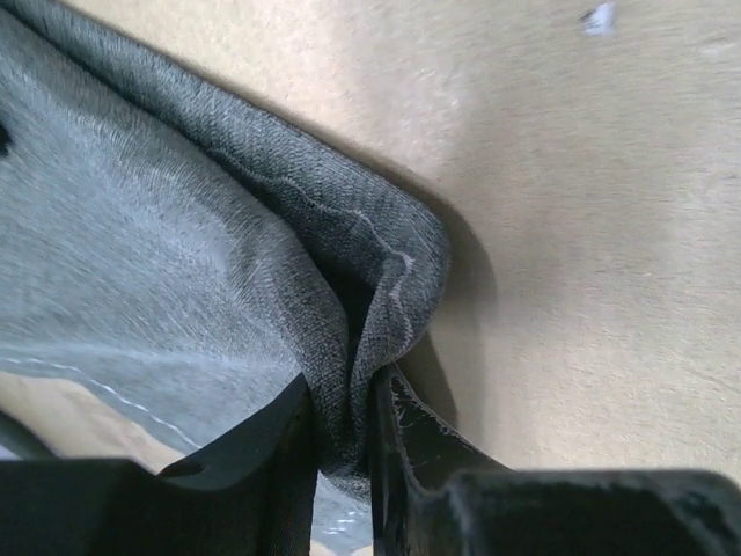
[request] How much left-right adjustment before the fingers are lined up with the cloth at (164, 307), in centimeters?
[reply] 8.1 to the left
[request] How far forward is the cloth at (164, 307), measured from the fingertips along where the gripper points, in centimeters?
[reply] 5.0
